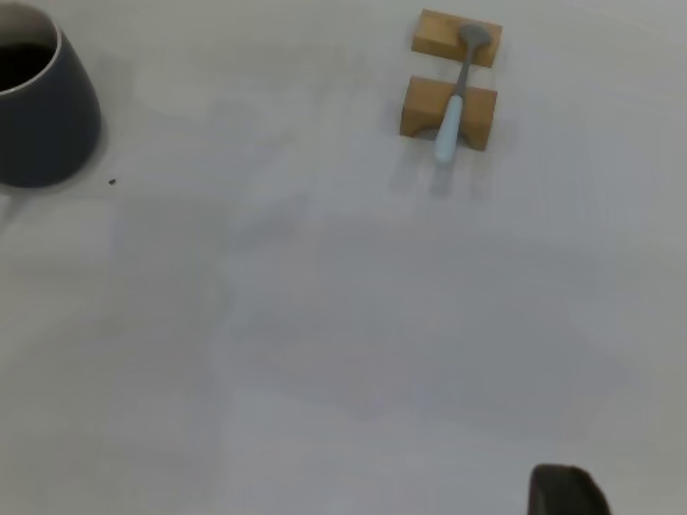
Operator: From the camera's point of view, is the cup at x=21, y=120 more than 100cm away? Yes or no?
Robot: No.
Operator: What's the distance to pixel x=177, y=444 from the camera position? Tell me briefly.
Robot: I'd say 47cm.
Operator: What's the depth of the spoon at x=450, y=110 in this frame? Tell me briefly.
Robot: It's 57cm away.
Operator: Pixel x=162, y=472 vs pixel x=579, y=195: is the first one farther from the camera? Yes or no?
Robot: No.
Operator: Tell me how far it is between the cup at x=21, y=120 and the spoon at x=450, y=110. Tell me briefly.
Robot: My estimate is 27cm.
